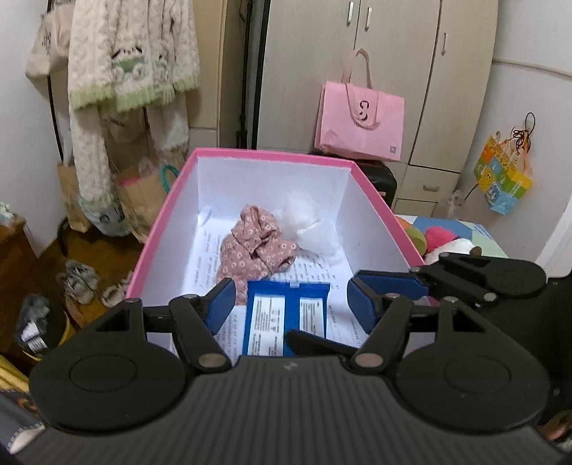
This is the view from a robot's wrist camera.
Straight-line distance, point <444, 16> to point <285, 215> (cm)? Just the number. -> 113.6
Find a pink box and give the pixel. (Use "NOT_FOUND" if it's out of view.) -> <271, 157>
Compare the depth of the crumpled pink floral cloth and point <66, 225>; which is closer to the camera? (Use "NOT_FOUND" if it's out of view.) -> crumpled pink floral cloth
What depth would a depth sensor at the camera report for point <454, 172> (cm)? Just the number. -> 116.0
